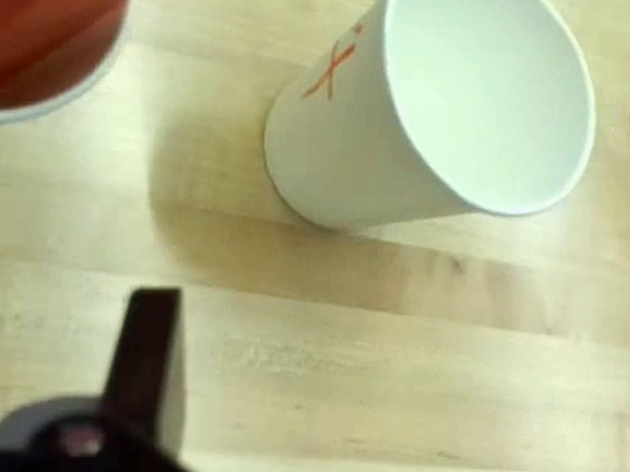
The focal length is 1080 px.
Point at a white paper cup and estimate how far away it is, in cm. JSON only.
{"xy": [431, 123], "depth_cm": 31.0}
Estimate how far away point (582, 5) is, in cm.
47.3
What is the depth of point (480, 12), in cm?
32.5
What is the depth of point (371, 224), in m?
0.366
